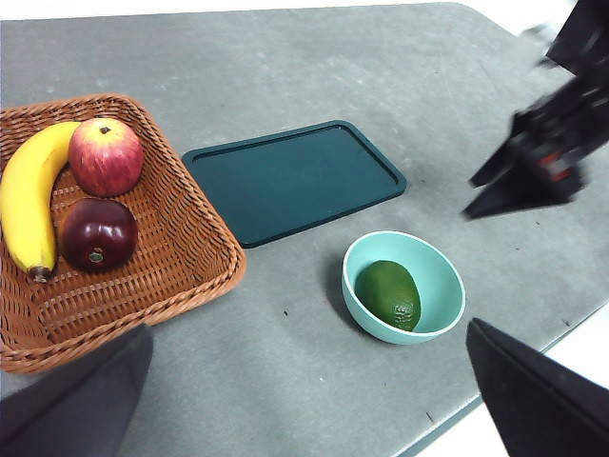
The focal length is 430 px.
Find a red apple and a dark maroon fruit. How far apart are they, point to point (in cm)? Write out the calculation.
Red apple: at (106, 158), depth ≈ 41.7 cm
Dark maroon fruit: at (96, 232), depth ≈ 36.6 cm
Offset across the image ≈ 7.3 cm
Depth offset = 41.7 − 36.6 = 5.1 cm
Total distance = √(offset across the image² + depth offset²) = √(7.3² + 5.1²) = 8.9 cm
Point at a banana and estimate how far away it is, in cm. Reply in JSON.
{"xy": [26, 196], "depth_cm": 38.9}
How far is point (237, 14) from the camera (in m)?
0.83
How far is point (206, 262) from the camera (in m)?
0.41
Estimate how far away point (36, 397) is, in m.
0.08
